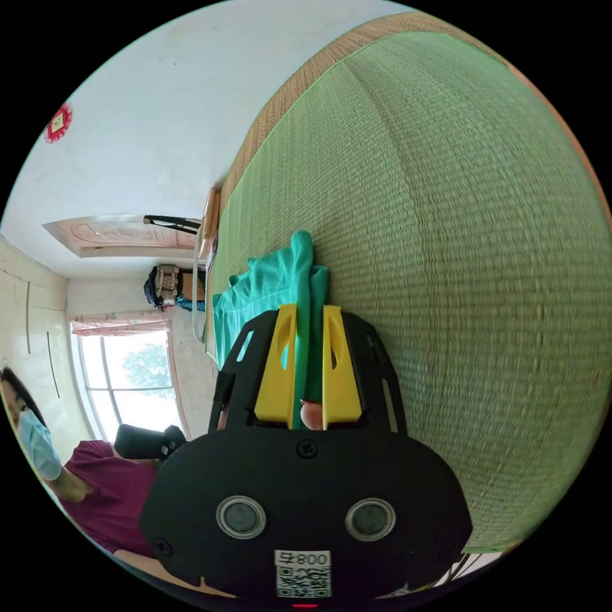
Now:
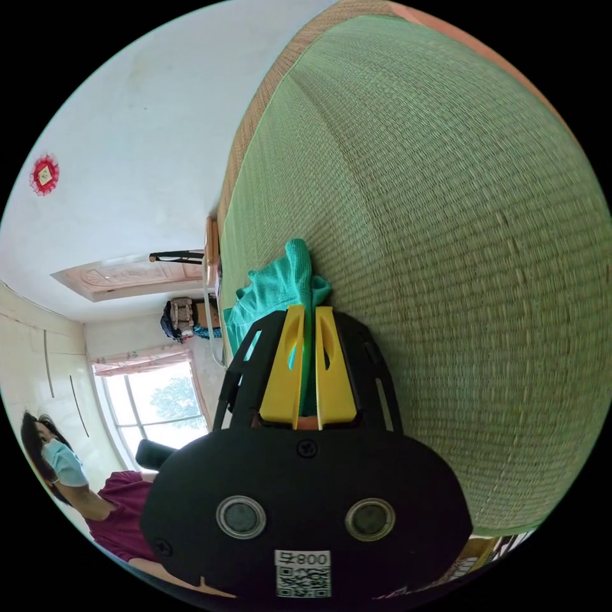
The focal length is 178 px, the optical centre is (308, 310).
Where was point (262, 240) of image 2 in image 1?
[275, 231]
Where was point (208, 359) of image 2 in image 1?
[185, 332]
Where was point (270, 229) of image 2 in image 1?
[287, 221]
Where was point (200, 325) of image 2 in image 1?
[183, 296]
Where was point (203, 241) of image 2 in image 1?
[202, 211]
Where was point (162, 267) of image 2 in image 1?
[155, 231]
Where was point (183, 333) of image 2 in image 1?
[165, 301]
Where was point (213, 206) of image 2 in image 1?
[220, 178]
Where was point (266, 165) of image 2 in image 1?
[295, 150]
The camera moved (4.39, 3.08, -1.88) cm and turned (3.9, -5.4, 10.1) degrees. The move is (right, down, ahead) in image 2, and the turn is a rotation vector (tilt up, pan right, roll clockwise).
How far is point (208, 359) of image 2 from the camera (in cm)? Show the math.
Match in image 1: (185, 332)
Lens distortion: too large to triangulate
Depth ≈ 352.5 cm
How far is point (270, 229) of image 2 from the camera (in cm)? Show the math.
Match in image 1: (287, 221)
Lens distortion: small
With the camera's turn undone = (287, 221) rotated by (-3.9, 5.4, -10.1) degrees = (291, 240)
Parallax in x = 291 - 270 = 21 px
Pixels from centre = 291 - 308 = -17 px
Depth = (focal length × move right - pixels from centre × move ahead) / parallax = (178 × 4.39 - (-17) × (-1.88)) / 21 = (781.42 - 31.96) / 21 = 749.46 / 21 = 35.7 cm
